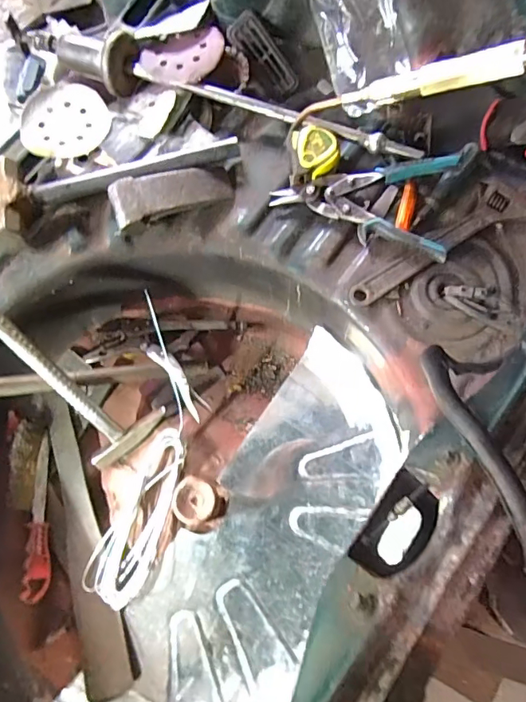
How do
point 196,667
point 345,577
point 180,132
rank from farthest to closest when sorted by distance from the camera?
1. point 180,132
2. point 196,667
3. point 345,577

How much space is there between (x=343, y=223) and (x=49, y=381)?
429 millimetres

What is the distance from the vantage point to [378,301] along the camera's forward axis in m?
0.59

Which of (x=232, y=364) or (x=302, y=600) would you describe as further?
(x=232, y=364)

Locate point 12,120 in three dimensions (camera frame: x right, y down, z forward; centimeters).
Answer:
(-55.5, -51.1, 106.5)

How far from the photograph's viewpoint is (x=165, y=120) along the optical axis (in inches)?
26.06

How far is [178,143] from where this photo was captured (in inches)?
26.11

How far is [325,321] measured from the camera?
666mm

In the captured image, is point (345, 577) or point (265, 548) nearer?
point (345, 577)

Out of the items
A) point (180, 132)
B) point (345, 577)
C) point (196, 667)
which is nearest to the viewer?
point (345, 577)

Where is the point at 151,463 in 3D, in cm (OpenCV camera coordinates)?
(-15.3, 15.3, 65.8)

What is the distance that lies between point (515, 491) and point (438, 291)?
14.15 inches

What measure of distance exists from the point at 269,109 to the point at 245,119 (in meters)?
0.04

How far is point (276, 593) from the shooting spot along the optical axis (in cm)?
61.8

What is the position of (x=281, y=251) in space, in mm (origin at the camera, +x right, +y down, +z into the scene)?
(25, -130, 632)

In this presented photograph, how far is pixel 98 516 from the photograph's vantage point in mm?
671

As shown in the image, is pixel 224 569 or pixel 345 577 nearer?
pixel 345 577

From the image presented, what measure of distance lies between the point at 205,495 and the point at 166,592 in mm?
136

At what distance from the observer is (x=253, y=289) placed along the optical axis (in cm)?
72.7

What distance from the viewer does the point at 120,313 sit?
29.64 inches

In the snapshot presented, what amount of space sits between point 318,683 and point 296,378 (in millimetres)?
427

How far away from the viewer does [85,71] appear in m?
0.70

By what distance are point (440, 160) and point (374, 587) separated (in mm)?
505
